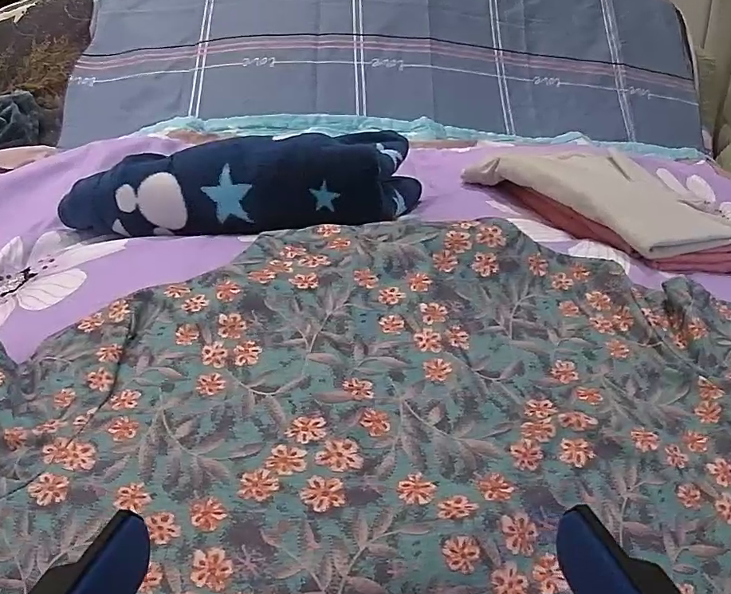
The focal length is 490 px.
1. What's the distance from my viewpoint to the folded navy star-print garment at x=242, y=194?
approx. 437 millimetres
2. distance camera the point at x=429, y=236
approx. 367 millimetres
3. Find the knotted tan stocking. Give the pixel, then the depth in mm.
I can't see the knotted tan stocking here.
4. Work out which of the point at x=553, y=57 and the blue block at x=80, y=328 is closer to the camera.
I don't see the blue block anywhere in the frame.
